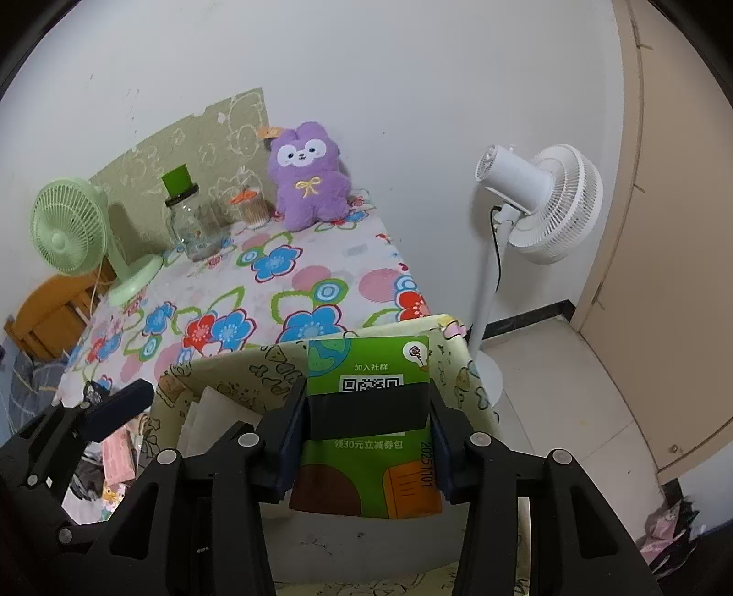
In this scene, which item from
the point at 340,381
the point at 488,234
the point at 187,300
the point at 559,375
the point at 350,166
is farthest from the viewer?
the point at 559,375

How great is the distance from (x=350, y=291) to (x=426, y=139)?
43.9cm

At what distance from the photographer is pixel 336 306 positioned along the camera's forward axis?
0.32 m

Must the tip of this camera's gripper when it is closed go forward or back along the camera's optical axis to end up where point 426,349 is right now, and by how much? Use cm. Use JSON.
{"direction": "back", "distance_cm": 2.0}

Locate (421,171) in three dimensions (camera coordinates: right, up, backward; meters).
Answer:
(0.131, 0.328, -0.583)

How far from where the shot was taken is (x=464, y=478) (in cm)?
6.5

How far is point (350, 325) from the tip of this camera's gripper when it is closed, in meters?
0.17

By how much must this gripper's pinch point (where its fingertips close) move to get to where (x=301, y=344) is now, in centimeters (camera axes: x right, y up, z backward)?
(-3.6, 1.9, -2.6)

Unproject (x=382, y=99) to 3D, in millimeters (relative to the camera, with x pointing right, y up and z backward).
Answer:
(38, 441, -456)

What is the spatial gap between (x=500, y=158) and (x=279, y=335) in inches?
19.12

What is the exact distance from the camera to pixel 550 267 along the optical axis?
876mm

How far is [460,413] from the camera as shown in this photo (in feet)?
0.30

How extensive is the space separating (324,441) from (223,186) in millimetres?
612

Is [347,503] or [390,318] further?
[390,318]

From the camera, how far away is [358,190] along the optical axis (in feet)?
1.88

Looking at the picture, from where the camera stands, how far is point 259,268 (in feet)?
1.34

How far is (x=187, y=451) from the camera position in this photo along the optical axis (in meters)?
0.12

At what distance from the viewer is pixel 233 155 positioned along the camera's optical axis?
477 millimetres

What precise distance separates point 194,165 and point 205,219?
0.17 m

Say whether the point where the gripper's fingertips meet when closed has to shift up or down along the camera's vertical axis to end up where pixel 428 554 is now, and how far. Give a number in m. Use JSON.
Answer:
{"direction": "down", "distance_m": 0.115}

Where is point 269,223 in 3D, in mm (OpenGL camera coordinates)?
(-191, 182, -526)

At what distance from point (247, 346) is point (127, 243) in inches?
22.76

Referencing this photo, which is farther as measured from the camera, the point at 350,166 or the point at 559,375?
the point at 559,375

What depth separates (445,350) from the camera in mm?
152

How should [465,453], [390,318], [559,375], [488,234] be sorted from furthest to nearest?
[559,375]
[488,234]
[390,318]
[465,453]

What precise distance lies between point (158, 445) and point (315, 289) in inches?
10.14

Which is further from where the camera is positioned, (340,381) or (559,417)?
(559,417)
